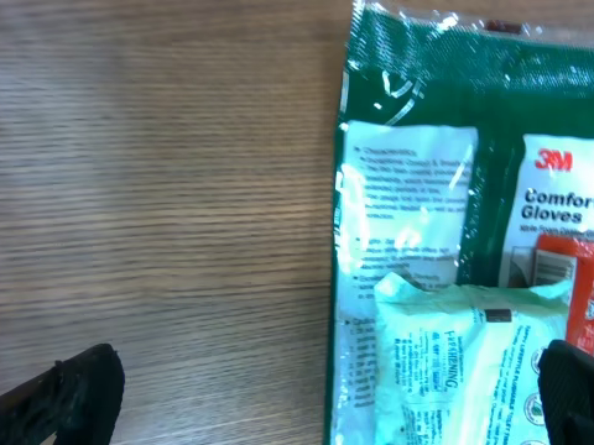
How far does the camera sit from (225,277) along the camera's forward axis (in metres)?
0.166

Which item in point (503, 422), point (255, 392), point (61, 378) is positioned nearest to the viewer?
point (61, 378)

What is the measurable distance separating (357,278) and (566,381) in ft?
0.295

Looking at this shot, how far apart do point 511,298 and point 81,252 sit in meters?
0.166

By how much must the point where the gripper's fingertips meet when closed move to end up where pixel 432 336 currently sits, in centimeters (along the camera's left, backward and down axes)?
(-4.1, -4.4, 0.7)

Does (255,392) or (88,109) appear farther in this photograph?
(255,392)

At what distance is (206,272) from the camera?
165mm

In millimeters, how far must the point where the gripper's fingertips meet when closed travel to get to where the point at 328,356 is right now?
77

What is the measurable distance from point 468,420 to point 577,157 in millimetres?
113

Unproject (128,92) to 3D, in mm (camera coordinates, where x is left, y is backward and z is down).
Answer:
(62, -154, -48)

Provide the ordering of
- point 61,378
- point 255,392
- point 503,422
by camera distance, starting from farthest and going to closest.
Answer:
point 255,392 → point 503,422 → point 61,378

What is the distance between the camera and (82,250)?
0.161 metres

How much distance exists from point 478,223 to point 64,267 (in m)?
0.163

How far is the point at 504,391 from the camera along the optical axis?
0.479ft

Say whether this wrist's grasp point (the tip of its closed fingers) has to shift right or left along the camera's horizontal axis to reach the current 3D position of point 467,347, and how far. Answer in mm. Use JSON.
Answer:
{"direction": "right", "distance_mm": 55}

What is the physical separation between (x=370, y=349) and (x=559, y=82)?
0.132 m

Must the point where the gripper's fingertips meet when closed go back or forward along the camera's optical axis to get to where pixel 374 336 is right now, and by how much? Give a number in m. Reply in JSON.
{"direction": "forward", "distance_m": 0.063}

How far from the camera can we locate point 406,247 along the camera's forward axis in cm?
15.7

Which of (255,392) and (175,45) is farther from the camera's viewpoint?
(255,392)

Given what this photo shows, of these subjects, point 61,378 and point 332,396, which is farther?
point 332,396

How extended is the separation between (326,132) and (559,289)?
113 millimetres

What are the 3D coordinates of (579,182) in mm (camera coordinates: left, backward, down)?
(-116, -154, -17)

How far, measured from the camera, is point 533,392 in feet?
0.276

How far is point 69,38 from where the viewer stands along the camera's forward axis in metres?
0.150

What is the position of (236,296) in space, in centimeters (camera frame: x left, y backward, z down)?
(2.4, -16.8, 3.0)

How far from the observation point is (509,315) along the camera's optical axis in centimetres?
14.0

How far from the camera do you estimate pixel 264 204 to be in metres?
0.163
